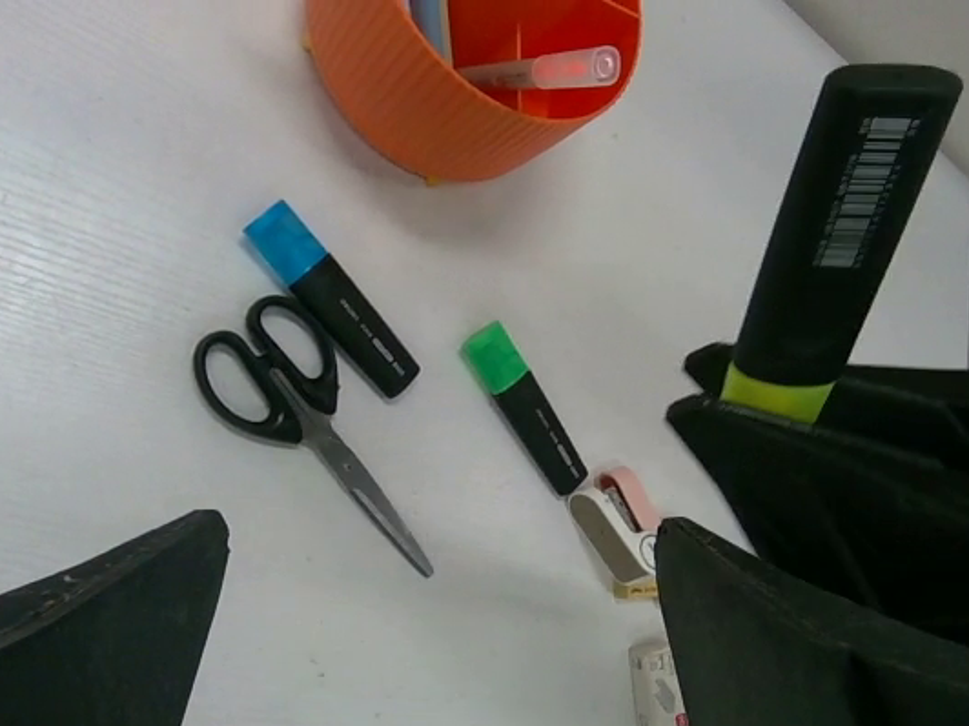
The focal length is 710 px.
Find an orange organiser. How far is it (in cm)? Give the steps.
Location: (452, 131)
Opposite edges: (330, 90), (622, 90)
Size in the image = 622 − 330 = 292 px
Real size ≈ 13.6 cm
Depth = focal length × real size ÷ size in the image = 710 × 13.6 ÷ 292 = 33.1 cm
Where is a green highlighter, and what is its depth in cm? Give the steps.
Location: (492, 353)
Opposite edges: (477, 331), (577, 486)
Size in the image = √((577 − 477)² + (486 − 331)²) = 184 px
Real size ≈ 10.4 cm
Depth = focal length × real size ÷ size in the image = 710 × 10.4 ÷ 184 = 40.1 cm
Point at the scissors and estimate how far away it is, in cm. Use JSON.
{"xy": [301, 404], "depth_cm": 33.1}
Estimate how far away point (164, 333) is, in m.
0.305
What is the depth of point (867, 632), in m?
0.085
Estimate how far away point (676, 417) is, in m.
0.192
